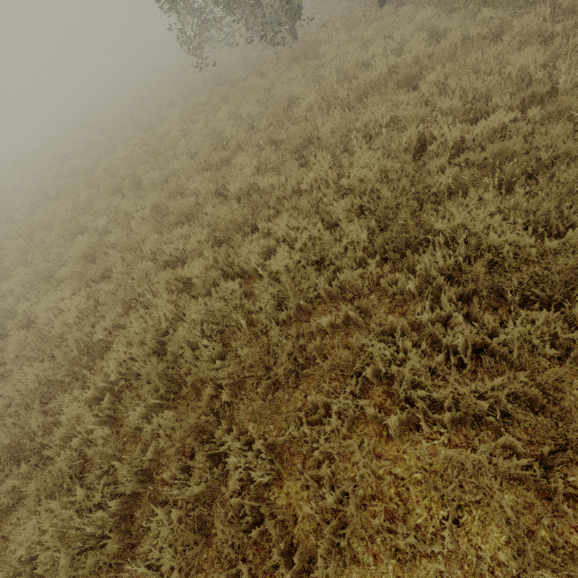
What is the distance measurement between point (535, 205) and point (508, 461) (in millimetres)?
2771

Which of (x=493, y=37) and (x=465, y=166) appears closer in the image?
(x=465, y=166)

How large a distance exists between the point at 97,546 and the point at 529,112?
309 inches

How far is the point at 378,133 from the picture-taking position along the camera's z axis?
5910 millimetres

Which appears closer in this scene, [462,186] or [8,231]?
[462,186]

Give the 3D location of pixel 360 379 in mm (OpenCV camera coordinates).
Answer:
(755, 954, 3039)

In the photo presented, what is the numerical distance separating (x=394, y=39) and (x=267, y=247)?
9.13 meters

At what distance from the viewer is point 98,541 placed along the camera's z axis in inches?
122

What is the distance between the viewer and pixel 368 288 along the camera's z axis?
12.6 feet

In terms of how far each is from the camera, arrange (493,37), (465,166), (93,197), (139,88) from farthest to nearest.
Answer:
1. (139,88)
2. (93,197)
3. (493,37)
4. (465,166)

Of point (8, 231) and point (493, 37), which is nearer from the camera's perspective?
point (493, 37)

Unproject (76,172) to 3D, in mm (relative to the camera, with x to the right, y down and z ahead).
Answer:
(-9901, -5402, 13453)

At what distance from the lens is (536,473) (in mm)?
2061

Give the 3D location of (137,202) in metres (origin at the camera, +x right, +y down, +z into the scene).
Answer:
(-4.17, -2.38, 7.96)

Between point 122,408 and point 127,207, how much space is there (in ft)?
19.2

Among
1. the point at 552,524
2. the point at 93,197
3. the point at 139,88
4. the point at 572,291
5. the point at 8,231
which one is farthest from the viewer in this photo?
the point at 139,88

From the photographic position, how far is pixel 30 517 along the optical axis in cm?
332

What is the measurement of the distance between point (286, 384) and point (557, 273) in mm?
2919

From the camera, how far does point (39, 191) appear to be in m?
13.7

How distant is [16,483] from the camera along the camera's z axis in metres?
3.60

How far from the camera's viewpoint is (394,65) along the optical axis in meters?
7.45

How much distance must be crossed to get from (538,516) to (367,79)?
819 centimetres

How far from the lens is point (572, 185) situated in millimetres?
3076
